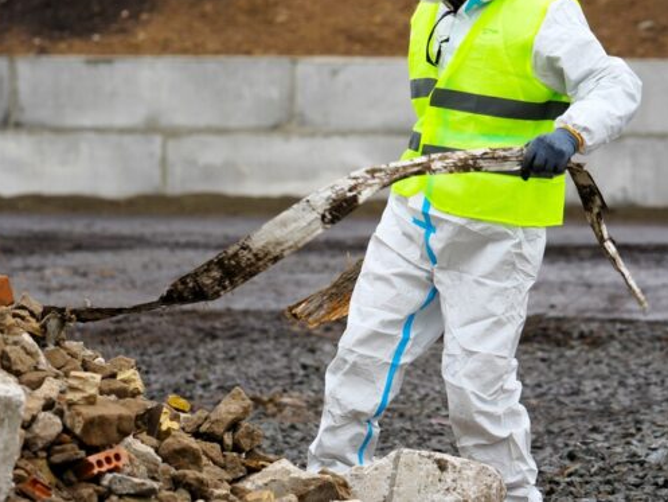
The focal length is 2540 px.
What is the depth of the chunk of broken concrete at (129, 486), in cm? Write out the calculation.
Edges: (100, 480), (157, 492)
Physical size ≈ 14.8 cm
Size in pixels = √((157 - 100)² + (492 - 480)²) = 58 px
Depth = focal length × physical size / size in pixels = 2540 × 14.8 / 58 = 648.1 cm
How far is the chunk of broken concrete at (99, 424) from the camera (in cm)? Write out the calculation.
Edges: (65, 425), (135, 416)
Physical size ≈ 18.3 cm
Size in pixels = √((135 - 65)² + (425 - 416)²) = 71 px
Depth = focal length × physical size / size in pixels = 2540 × 18.3 / 71 = 654.7 cm
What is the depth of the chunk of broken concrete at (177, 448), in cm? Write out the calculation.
Edges: (157, 452), (203, 452)
Physical size ≈ 12.7 cm
Size in pixels = 203 - 157 = 46 px
Depth = focal length × physical size / size in pixels = 2540 × 12.7 / 46 = 701.3 cm
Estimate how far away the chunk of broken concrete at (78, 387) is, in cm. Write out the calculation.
Edges: (62, 391), (99, 391)
Physical size ≈ 10.1 cm
Size in pixels = 99 - 62 = 37 px
Depth = focal length × physical size / size in pixels = 2540 × 10.1 / 37 = 693.4 cm
